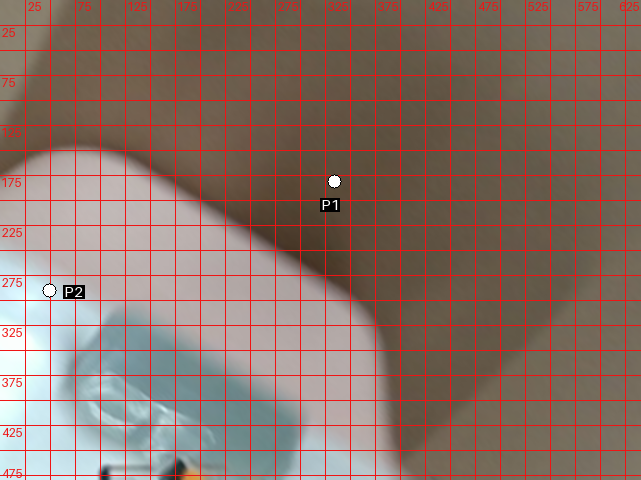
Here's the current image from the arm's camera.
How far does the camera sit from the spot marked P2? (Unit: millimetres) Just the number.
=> 204
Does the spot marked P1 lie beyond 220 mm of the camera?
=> yes
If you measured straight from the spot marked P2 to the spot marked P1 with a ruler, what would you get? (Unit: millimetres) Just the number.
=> 164
